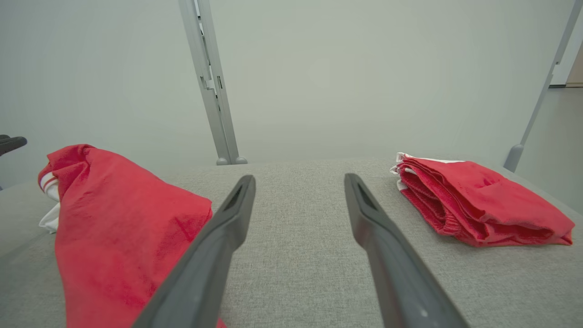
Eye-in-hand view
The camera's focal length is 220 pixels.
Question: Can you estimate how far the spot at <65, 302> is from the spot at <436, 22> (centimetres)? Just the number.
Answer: 85.7

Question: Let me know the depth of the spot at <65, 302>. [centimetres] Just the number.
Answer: 18.6

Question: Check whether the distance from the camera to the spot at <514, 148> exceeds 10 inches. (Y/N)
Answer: Y

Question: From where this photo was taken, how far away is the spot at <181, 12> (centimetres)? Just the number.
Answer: 57.6

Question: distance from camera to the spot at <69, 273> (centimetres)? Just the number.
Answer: 20.5

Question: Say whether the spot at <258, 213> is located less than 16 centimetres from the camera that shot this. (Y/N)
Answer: N

